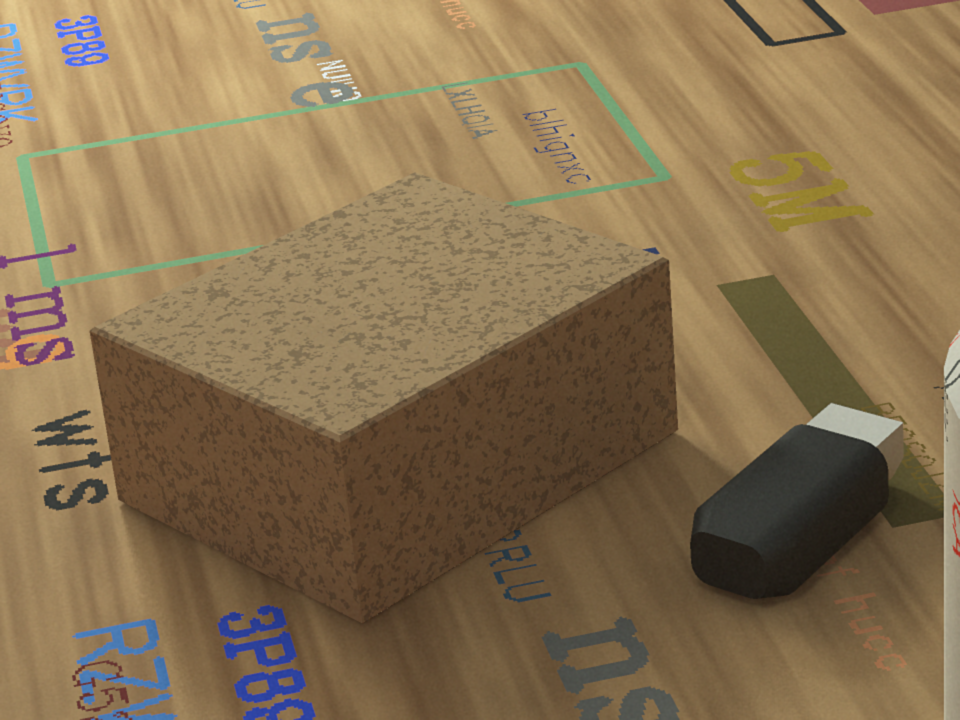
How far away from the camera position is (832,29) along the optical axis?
0.719 meters

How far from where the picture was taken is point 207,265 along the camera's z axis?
0.622 metres

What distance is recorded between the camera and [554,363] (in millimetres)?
502

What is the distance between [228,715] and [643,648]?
7.3 cm

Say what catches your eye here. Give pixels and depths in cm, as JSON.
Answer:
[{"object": "box", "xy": [388, 388], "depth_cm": 48.0}]

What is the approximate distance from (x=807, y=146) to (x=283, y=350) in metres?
0.201

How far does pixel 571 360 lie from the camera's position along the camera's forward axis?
0.505 m

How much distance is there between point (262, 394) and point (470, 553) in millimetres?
51

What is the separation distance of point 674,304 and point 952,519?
10.14 inches

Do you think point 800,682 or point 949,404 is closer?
point 949,404

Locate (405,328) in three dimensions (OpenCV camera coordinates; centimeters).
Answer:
(-1.4, -0.6, 50.0)

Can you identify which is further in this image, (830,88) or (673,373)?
(830,88)

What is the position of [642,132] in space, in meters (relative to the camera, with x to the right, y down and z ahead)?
(0.040, -0.057, 0.669)

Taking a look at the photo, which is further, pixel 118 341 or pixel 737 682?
pixel 118 341

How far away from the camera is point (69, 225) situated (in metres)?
0.648

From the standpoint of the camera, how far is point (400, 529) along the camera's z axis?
484 mm

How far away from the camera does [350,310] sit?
1.668ft

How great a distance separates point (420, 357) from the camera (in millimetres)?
490
